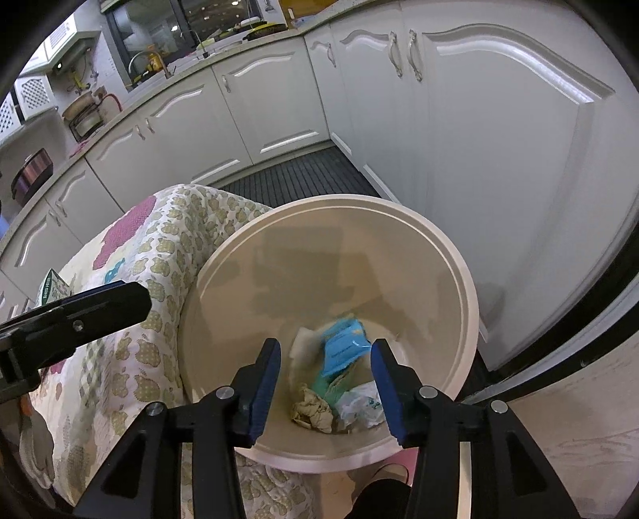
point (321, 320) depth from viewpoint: 0.42 meters.
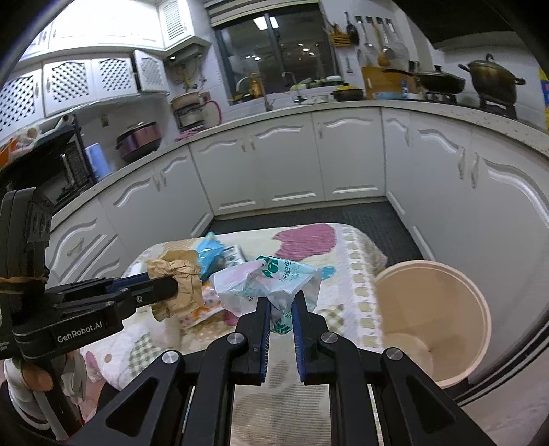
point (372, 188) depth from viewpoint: 1.38 meters.
